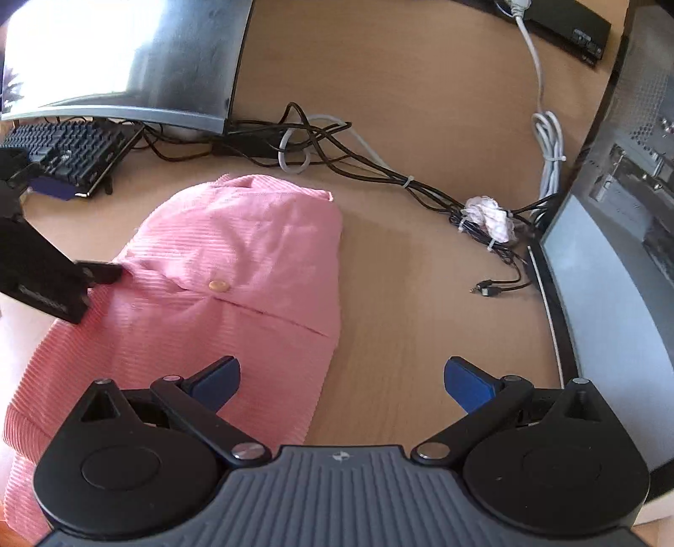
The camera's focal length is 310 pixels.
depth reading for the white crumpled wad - 366 mm
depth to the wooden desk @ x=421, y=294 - 292 mm
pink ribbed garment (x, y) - x=236, y=269
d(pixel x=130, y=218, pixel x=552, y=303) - 463 mm
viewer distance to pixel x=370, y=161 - 410 mm
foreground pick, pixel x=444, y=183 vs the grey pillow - no grey pillow visible
